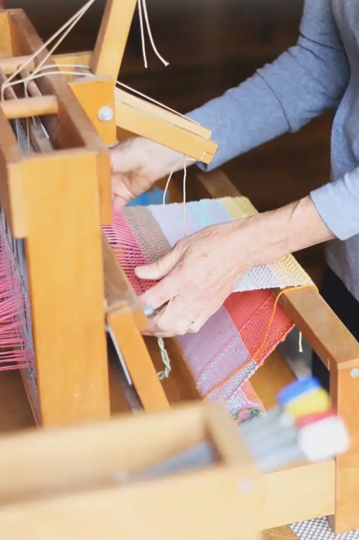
Looking through the camera, the striped woven cloth is about 1.35 metres away.
Of the point at x=2, y=426 and the point at x=304, y=53, the camera is closer to the point at x=2, y=426.
Measured point to point, the point at x=308, y=306 and the striped woven cloth near x=238, y=311 are 0.14 metres apart.
The Euclidean distance from the point at x=166, y=424 to the point at x=304, y=53 measures 0.76 metres.
